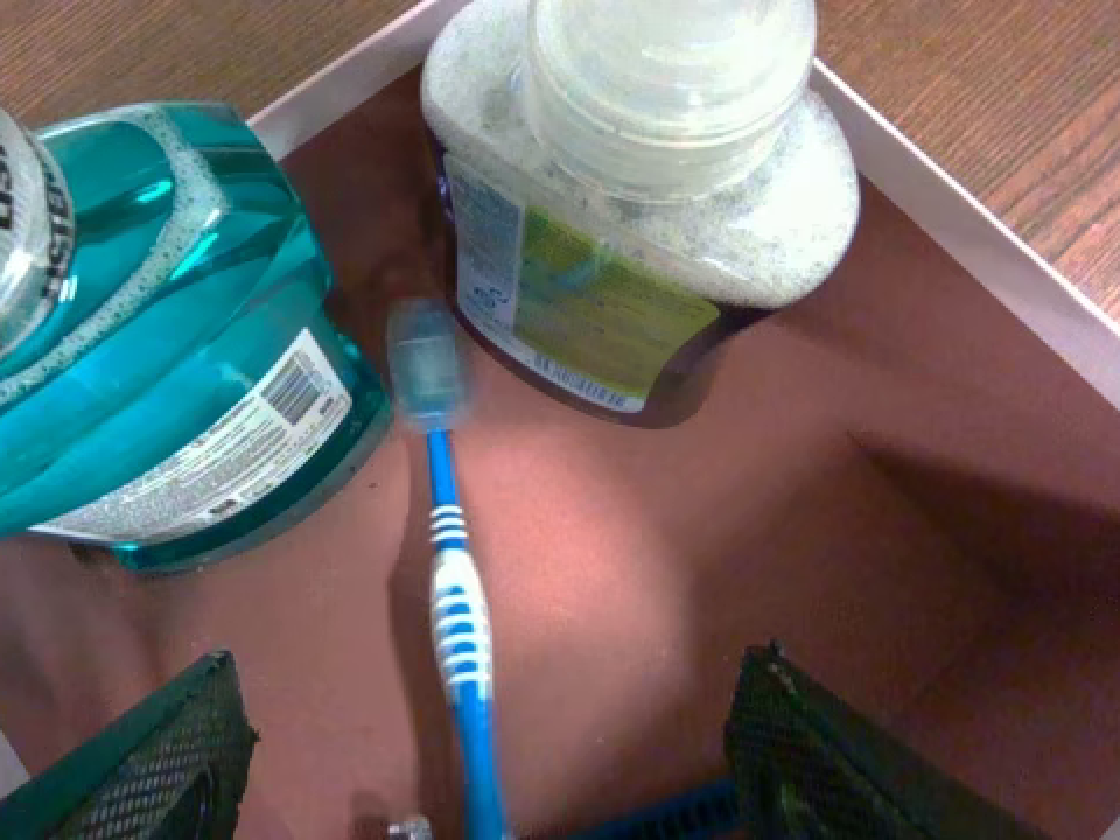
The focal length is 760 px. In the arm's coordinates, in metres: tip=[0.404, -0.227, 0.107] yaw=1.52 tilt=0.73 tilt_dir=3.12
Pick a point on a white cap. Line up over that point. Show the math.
White cap: at (670, 89)
Going straight down, the gripper lands at: (499, 660)
Offset right in the image ≈ 0.024 m
Offset up in the image ≈ 0.078 m
Image right, in the arm's axes = (cos(yaw), sin(yaw)) = (cos(1.52), sin(1.52)) = (0.051, 0.999)
Image up, in the arm's axes = (-sin(yaw), cos(yaw)) = (-0.999, 0.051)
Move = offset right × image right + offset up × image up = 0.024 × (0.051, 0.999) + 0.078 × (-0.999, 0.051) = (-0.077, 0.028) m
Goal = tip + move = (0.404, -0.227) + (-0.077, 0.028) = (0.327, -0.199) m
Length of the move = √((-0.077)² + 0.028²) = 0.082 m
Lined up to begin with (within 0.02 m)? 0.082 ≥ 0.02, so no
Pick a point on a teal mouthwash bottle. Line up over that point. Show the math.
Teal mouthwash bottle: at (145, 351)
Going straight down, the gripper lands at: (499, 660)
Offset right in the image ≈ -0.042 m
Offset up in the image ≈ 0.040 m
Image right, in the arm's axes = (cos(yaw), sin(yaw)) = (cos(1.52), sin(1.52)) = (0.051, 0.999)
Image up, in the arm's axes = (-sin(yaw), cos(yaw)) = (-0.999, 0.051)
Move = offset right × image right + offset up × image up = -0.042 × (0.051, 0.999) + 0.040 × (-0.999, 0.051) = (-0.042, -0.040) m
Goal = tip + move = (0.404, -0.227) + (-0.042, -0.040) = (0.362, -0.267) m
Length of the move = √((-0.042)² + (-0.040)²) = 0.058 m
Lined up to begin with (within 0.02 m)? 0.058 ≥ 0.02, so no
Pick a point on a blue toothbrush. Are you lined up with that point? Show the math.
Blue toothbrush: at (451, 561)
Going straight down, the gripper lands at: (499, 660)
Offset right in the image ≈ -0.013 m
Offset up in the image ≈ 0.025 m
Image right, in the arm's axes = (cos(yaw), sin(yaw)) = (cos(1.52), sin(1.52)) = (0.051, 0.999)
Image up, in the arm's axes = (-sin(yaw), cos(yaw)) = (-0.999, 0.051)
Move = offset right × image right + offset up × image up = -0.013 × (0.051, 0.999) + 0.025 × (-0.999, 0.051) = (-0.026, -0.012) m
Goal = tip + move = (0.404, -0.227) + (-0.026, -0.012) = (0.378, -0.239) m
Length of the move = √((-0.026)² + (-0.012)²) = 0.029 m
Lined up (within 0.02 m)? 0.029 ≥ 0.02, so no
